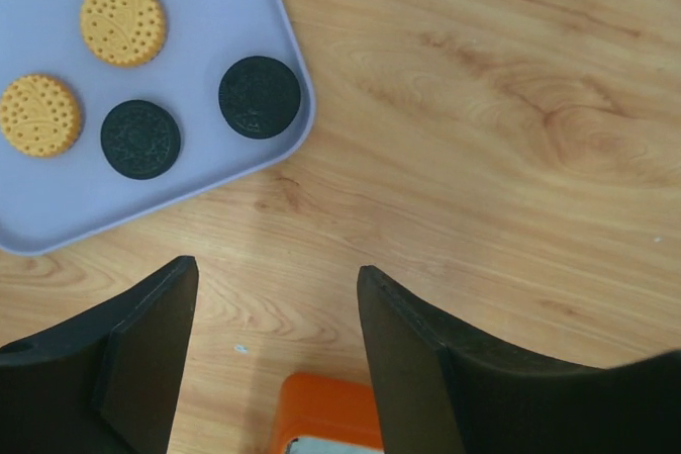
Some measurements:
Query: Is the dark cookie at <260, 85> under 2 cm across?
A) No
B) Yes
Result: A) No
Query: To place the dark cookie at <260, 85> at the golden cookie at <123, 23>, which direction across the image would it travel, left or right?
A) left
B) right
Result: A) left
